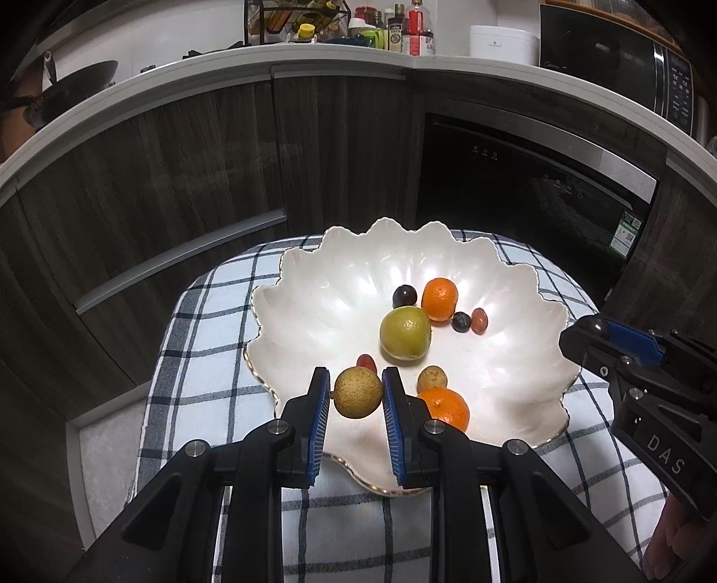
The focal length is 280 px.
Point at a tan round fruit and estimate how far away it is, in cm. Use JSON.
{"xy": [357, 393], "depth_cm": 10.9}
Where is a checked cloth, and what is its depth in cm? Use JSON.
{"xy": [344, 533], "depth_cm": 14.6}
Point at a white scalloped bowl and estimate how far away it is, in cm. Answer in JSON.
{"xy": [322, 314], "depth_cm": 27.8}
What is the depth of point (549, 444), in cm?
18.2
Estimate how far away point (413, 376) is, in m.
0.24
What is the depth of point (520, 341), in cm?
24.5
